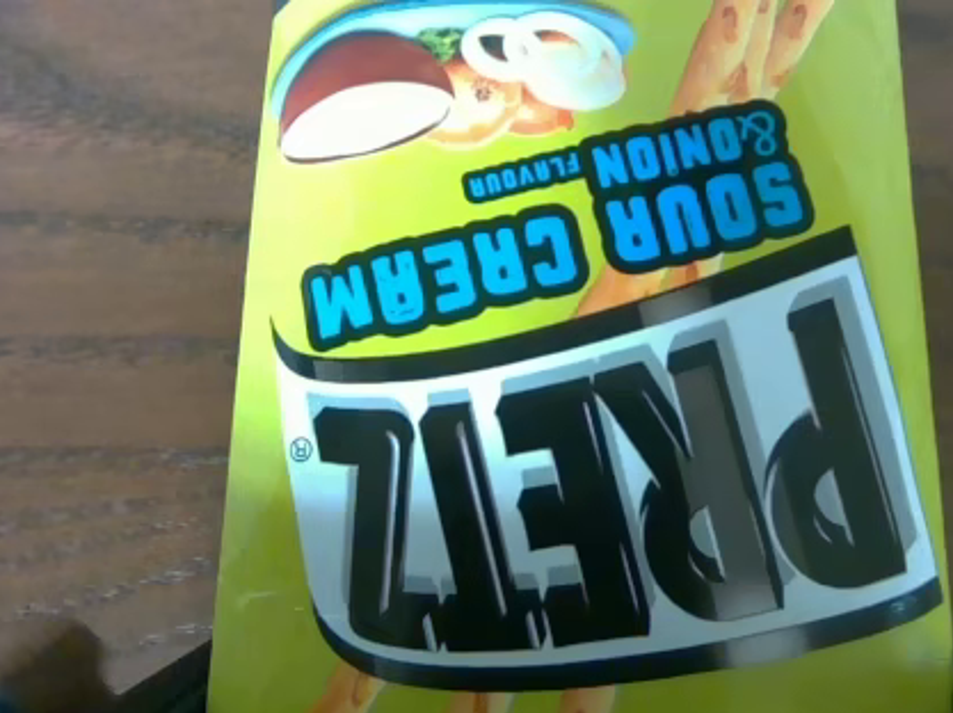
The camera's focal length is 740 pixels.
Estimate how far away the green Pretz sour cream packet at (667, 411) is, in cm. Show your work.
Real span ≈ 7.0 cm
Endpoints: (236, 411), (929, 411)
Span in pixels = 929 - 236 = 693 px
Distance = focal length · real span / span in pixels = 740 · 7.0 / 693 = 7.5 cm
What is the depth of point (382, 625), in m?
0.07
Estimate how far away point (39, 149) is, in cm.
10.9
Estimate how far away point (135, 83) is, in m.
0.11
